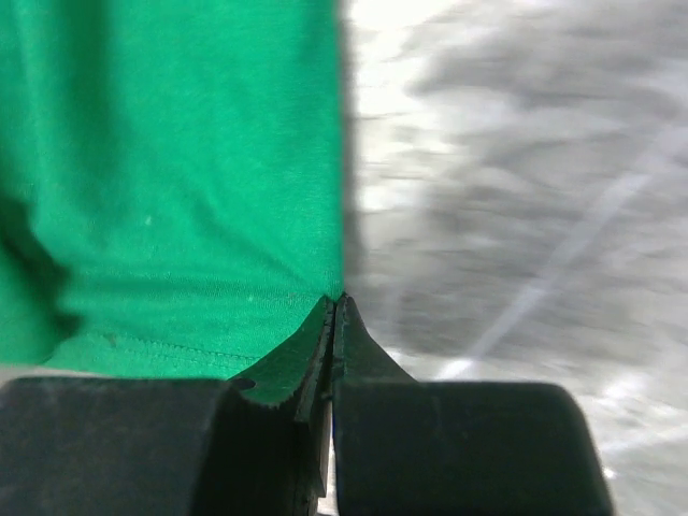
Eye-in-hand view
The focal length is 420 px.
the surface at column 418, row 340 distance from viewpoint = 15 cm
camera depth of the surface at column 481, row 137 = 12 cm
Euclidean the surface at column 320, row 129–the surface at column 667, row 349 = 13 cm
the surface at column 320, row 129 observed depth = 12 cm
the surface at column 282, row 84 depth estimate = 12 cm
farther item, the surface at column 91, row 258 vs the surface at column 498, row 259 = The surface at column 91, row 258
